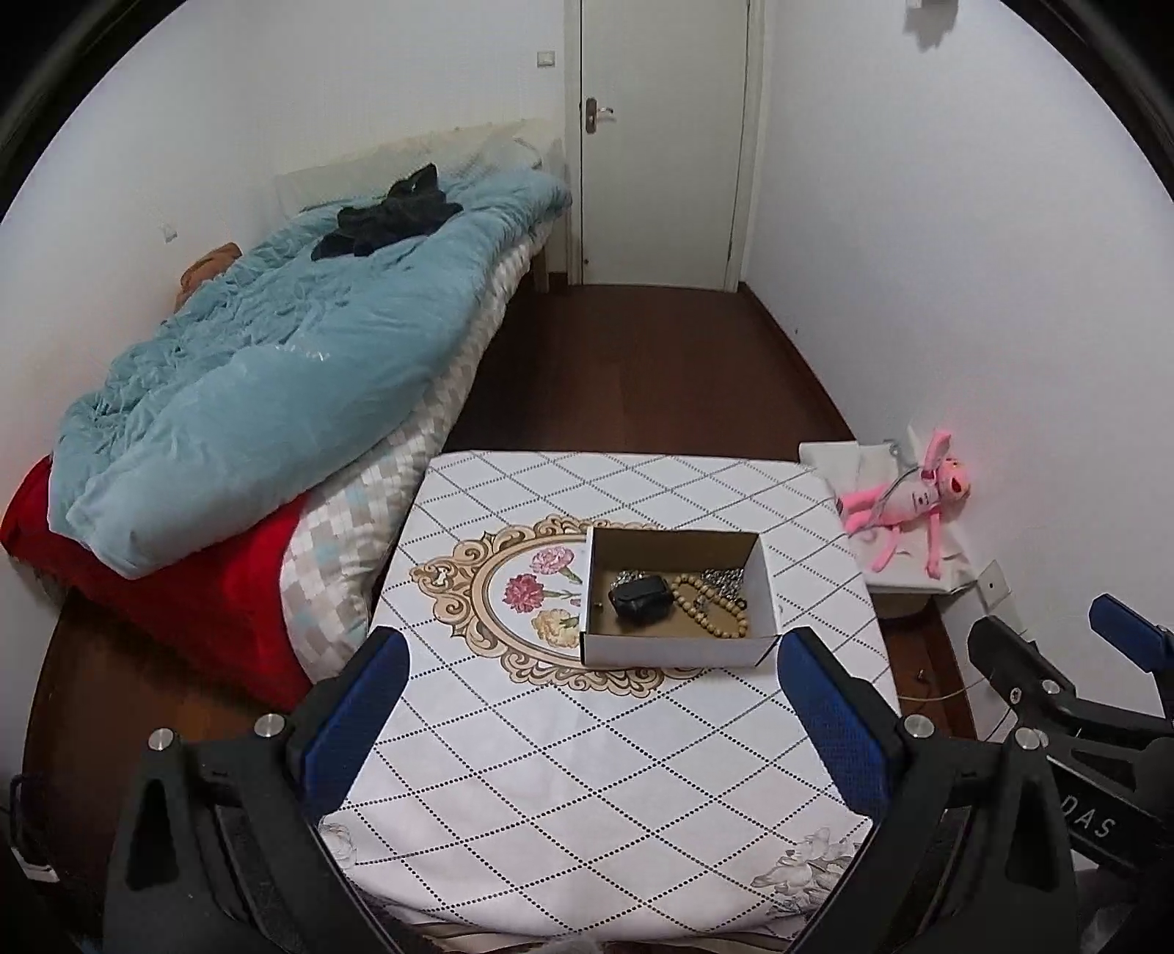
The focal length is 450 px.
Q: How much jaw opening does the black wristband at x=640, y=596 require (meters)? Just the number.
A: 0.058
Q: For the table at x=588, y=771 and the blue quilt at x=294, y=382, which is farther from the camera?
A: blue quilt
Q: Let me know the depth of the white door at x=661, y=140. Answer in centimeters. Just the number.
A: 163.2
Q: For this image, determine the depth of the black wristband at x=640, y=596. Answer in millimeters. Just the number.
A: 411
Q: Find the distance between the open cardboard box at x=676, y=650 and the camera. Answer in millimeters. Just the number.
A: 381
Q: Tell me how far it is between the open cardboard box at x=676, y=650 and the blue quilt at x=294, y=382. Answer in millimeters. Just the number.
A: 549
